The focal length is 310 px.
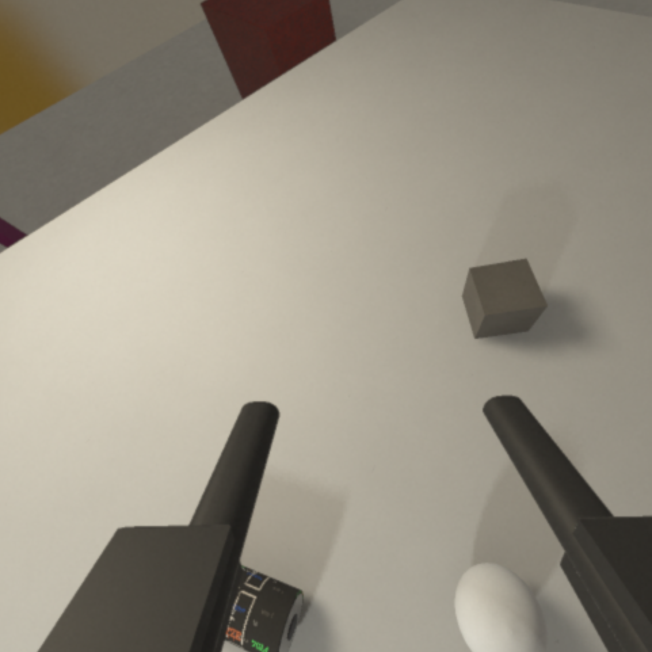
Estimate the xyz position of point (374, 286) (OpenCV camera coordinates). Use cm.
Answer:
(4.7, -3.7, 29.1)

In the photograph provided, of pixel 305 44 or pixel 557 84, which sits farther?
pixel 305 44

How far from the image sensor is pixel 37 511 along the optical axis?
275 millimetres

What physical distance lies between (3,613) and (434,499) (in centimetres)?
32.1

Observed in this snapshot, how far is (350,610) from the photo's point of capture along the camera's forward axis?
7.62 inches

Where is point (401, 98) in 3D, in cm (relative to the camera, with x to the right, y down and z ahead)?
(10.4, -30.9, 41.2)

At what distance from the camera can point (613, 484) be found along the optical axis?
185 millimetres

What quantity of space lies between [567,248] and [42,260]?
0.606m

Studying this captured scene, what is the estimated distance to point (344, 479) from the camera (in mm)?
226

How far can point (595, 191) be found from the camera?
0.912 feet

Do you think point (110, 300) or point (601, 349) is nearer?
point (601, 349)

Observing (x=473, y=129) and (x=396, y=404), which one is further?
(x=473, y=129)

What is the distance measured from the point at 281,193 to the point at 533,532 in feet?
1.289

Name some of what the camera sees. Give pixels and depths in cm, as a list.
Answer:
- ball [500,620]: 14.4 cm
- battery [265,616]: 17.7 cm
- block [502,298]: 21.2 cm

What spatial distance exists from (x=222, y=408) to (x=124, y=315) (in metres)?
0.172

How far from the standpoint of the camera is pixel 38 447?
30.2cm

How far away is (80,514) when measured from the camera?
264 millimetres

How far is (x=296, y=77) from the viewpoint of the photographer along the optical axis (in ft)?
1.641
